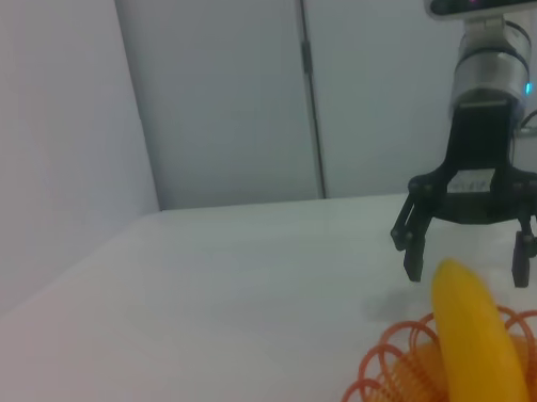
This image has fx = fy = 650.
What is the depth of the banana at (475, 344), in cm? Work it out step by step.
Physical size ≈ 3.8 cm
Endpoints: (440, 349), (511, 340)
Size in the image = √((511 − 440)² + (349 − 340)²) = 72 px
Depth = focal length × physical size ÷ size in the image = 650 × 3.8 ÷ 72 = 34.3 cm
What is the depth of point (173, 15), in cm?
86.2
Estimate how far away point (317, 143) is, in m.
0.871
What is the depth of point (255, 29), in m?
0.846
